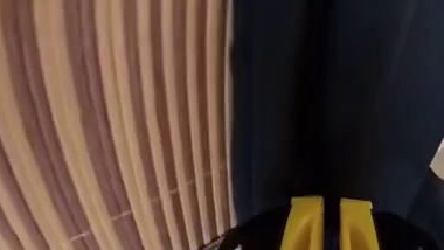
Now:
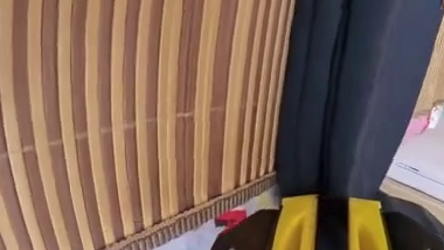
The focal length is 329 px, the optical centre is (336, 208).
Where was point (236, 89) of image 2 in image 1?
[145, 194]
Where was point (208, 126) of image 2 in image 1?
[120, 238]
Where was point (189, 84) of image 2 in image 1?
[81, 214]
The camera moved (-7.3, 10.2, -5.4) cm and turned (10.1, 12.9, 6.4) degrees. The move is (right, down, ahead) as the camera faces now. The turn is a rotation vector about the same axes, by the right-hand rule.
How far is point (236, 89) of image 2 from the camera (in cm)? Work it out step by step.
In image 1: (145, 194)
Lens distortion: too large to triangulate
Depth by eye ≈ 18.3 cm
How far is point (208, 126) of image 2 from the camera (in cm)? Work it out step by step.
In image 1: (120, 238)
Lens distortion: too large to triangulate
Depth by eye ≈ 17.4 cm
